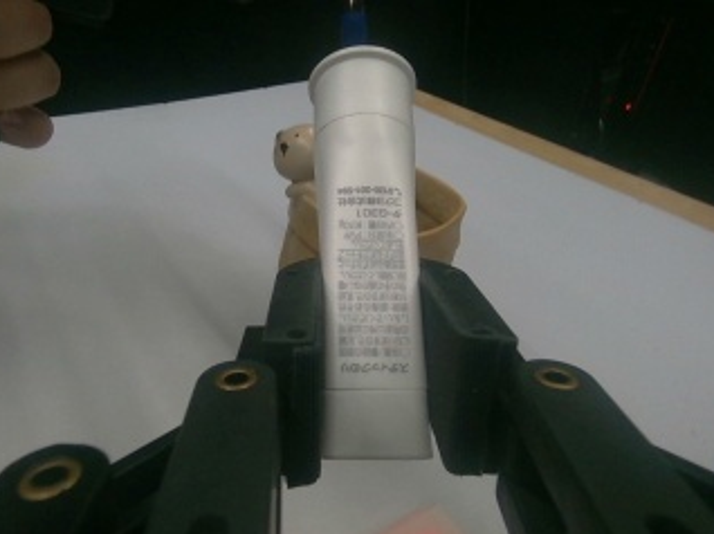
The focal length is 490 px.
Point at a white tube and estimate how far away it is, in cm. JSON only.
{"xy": [364, 77], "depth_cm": 9.5}
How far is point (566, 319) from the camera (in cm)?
27.1
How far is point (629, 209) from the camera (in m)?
0.378
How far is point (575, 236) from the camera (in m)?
0.344
